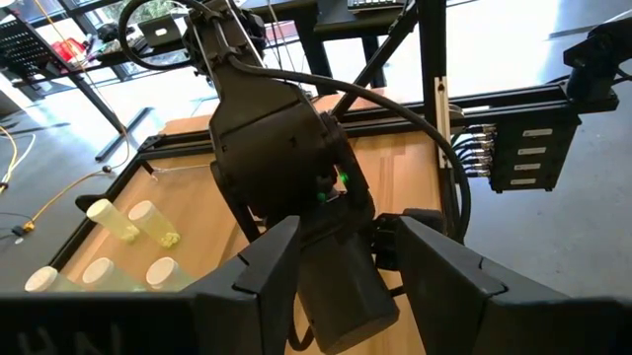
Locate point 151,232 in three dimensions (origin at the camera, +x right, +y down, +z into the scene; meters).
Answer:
(-0.189, 0.058, 0.359)

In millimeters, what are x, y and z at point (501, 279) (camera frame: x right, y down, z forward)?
(36, 20, 63)

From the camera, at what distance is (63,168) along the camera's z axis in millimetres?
2876

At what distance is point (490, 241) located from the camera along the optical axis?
1.284m

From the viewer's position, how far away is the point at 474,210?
1.401 metres

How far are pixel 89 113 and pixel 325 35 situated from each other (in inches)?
146.18

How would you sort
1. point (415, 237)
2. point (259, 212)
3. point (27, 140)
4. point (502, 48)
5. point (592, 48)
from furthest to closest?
1. point (27, 140)
2. point (502, 48)
3. point (592, 48)
4. point (259, 212)
5. point (415, 237)

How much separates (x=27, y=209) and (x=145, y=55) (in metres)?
1.745

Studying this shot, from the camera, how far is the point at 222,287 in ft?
0.201

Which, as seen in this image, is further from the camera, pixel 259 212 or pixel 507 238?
pixel 507 238

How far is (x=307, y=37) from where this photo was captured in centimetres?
105.0

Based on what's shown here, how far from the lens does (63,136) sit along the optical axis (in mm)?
3363

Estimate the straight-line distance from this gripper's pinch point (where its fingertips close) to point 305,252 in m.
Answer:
0.095

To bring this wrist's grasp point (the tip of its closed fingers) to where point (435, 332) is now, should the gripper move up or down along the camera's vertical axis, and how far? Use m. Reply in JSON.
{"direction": "down", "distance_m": 0.018}

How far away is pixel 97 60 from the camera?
6.681 feet

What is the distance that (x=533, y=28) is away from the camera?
2.374m

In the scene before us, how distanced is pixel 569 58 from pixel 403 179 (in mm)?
319

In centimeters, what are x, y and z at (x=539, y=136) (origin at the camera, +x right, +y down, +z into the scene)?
(39.3, -7.9, 56.4)

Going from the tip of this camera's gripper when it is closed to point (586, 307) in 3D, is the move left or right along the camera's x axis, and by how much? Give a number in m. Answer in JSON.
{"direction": "right", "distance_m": 0.022}

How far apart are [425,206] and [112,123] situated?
10.932 feet

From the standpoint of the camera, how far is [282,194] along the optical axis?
192mm

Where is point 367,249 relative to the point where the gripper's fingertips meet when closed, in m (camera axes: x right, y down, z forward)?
(0.022, 0.027, 0.102)

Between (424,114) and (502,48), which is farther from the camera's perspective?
(502,48)

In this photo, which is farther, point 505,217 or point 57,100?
point 57,100

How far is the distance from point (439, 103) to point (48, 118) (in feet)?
15.962

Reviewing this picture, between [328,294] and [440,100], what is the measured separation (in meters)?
0.448

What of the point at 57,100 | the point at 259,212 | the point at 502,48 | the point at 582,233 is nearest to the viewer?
the point at 259,212
